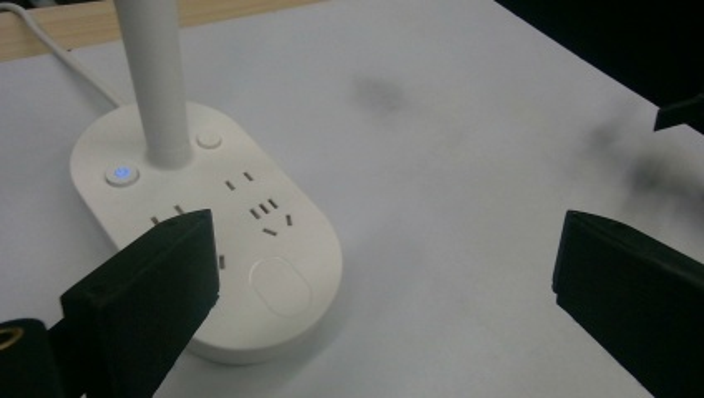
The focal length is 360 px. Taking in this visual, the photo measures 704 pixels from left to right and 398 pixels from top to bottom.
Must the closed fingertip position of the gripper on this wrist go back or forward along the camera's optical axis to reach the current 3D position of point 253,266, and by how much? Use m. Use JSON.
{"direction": "forward", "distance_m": 0.072}

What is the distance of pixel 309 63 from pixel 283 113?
0.080 metres

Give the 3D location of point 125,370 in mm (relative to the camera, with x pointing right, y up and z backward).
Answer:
(-38, -29, -60)

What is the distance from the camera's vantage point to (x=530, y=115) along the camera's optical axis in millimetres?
408

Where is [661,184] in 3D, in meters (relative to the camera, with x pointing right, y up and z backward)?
(0.346, 0.016, -0.400)

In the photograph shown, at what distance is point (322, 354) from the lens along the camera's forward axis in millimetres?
201

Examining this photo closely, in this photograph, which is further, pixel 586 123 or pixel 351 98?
pixel 586 123

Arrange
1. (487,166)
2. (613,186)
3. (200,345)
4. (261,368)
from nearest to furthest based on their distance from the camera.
(200,345) → (261,368) → (487,166) → (613,186)

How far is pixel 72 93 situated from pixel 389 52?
296mm

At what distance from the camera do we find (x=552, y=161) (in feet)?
1.210

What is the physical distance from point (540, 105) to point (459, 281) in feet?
0.932

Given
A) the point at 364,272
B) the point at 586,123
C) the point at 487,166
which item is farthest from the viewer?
the point at 586,123

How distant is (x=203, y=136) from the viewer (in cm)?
22.1

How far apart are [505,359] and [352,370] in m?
0.102

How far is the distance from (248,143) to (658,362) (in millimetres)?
217

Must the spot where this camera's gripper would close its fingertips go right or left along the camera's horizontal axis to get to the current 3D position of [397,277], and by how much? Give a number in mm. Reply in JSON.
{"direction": "right", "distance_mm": 21}

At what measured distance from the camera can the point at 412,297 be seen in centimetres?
23.6

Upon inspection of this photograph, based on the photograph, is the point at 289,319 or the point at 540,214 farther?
the point at 540,214

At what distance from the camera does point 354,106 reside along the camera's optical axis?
0.332 meters

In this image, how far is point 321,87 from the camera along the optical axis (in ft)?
1.101

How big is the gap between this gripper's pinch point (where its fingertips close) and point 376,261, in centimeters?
13.6

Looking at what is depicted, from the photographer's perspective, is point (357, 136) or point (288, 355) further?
point (357, 136)

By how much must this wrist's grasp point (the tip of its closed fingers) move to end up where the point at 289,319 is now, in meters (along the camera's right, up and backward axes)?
(-0.040, -0.051, -0.061)

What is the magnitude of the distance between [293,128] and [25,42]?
0.765ft

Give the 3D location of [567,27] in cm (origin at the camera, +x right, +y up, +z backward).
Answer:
(42.3, 33.9, -70.4)

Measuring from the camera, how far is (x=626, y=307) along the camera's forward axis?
0.071 meters

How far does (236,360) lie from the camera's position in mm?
171
